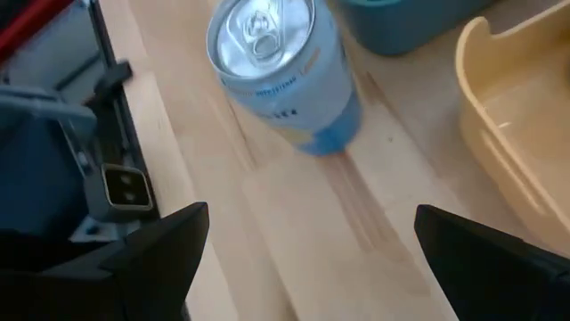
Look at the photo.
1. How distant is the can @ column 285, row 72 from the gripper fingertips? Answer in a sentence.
The can @ column 285, row 72 is located 6.1cm from the end effector's fingertips.
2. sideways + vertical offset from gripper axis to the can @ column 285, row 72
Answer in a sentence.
In the end effector's frame, pointing the fingers straight at the can @ column 285, row 72 calls for a shift of 1.1cm left and 4.8cm up.
